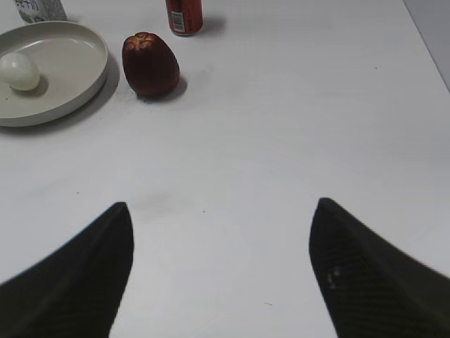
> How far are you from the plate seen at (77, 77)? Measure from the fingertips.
Roughly 43.2 cm.
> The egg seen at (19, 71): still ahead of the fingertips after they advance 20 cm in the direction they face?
Yes
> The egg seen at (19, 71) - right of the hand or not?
No
